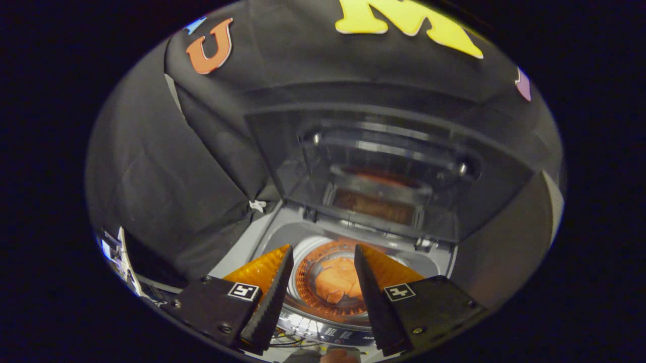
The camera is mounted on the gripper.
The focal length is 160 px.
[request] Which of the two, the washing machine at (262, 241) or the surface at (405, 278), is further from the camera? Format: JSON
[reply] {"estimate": "washing machine at (262, 241)"}
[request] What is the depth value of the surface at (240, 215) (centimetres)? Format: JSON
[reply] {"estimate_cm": 109.3}
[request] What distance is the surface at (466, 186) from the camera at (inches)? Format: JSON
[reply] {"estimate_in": 5.1}
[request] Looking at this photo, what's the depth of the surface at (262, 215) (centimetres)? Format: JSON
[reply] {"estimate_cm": 117.9}
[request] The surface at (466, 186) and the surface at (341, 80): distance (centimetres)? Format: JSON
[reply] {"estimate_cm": 39.5}
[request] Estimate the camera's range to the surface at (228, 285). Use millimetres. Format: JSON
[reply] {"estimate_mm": 61}
